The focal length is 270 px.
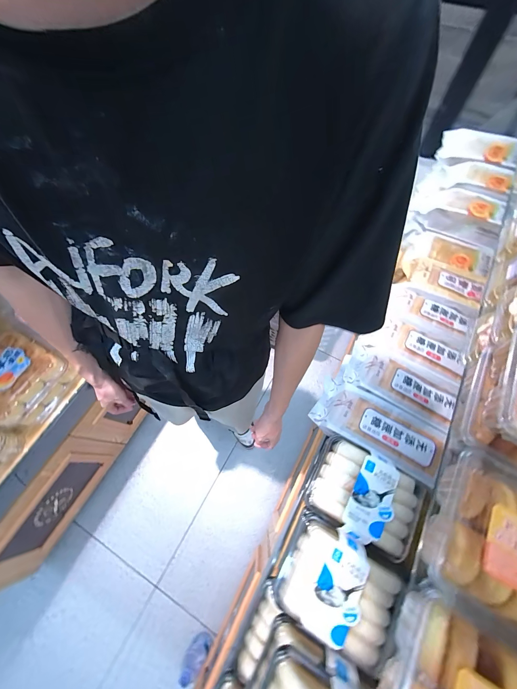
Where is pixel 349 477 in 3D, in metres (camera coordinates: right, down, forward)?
(0.178, 0.259, 0.523)

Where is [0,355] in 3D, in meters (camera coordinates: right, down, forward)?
(-0.690, 0.030, 0.717)

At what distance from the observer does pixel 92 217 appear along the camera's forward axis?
192mm

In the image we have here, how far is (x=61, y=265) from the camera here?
229 mm

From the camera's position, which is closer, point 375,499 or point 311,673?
point 311,673

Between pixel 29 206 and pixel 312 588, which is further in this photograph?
pixel 312 588

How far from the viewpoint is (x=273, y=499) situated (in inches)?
43.14

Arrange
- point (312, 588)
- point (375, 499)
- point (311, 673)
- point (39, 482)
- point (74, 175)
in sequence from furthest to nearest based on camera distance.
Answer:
point (39, 482)
point (375, 499)
point (312, 588)
point (311, 673)
point (74, 175)

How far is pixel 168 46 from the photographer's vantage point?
126 mm

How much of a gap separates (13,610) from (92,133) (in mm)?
1549

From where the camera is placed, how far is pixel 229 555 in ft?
3.345

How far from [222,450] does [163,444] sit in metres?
0.263

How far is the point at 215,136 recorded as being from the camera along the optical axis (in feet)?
0.500

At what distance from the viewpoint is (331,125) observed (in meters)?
0.147

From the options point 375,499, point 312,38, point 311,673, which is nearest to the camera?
point 312,38

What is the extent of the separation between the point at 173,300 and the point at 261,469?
3.483ft

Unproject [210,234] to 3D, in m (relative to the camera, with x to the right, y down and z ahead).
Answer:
(-0.035, -0.081, 0.198)

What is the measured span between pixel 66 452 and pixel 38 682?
78.2cm

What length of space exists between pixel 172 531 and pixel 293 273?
121.2 cm

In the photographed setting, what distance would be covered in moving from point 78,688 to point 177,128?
1.529 meters

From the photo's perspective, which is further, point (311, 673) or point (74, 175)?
point (311, 673)

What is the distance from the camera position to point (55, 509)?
90.0cm

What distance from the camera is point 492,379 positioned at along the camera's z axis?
0.346 meters
